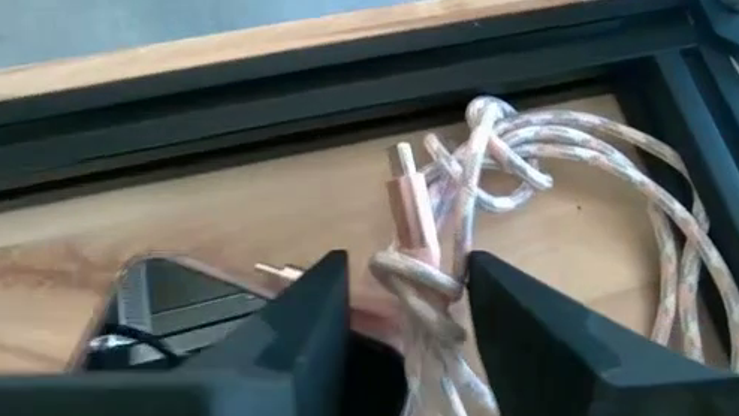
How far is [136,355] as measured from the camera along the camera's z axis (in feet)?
0.389

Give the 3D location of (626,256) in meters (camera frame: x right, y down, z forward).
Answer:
(0.067, 0.013, 0.126)

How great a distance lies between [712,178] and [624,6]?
55 mm

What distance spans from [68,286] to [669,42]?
17.5 centimetres

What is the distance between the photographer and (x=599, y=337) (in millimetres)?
67

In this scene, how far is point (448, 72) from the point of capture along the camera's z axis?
0.130 meters

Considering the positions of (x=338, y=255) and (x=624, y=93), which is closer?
(x=338, y=255)

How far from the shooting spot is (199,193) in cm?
13.1

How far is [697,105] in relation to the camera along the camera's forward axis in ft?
0.422

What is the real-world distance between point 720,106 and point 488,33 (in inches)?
2.56

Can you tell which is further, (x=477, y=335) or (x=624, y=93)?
(x=624, y=93)

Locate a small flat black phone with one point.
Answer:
(174, 303)

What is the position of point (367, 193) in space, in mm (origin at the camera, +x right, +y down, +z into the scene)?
(-1, -4, 134)

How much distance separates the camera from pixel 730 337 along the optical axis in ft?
0.395

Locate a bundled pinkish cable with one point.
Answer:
[546, 178]

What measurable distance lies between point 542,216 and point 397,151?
4.2cm

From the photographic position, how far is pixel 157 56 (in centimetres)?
13.3

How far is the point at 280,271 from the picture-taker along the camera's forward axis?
0.125m
